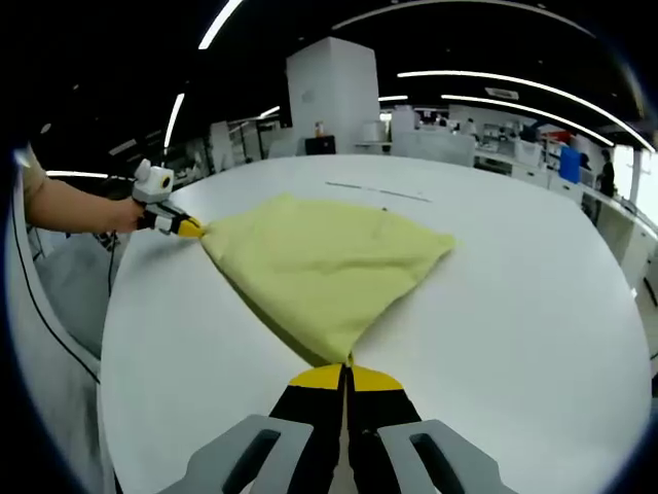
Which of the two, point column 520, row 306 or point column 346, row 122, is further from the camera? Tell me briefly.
Point column 346, row 122 is the more distant one.
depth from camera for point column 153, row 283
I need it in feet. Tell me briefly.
Point column 153, row 283 sits about 0.7 ft away.
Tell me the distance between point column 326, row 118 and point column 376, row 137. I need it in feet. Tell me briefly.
approx 2.6 ft
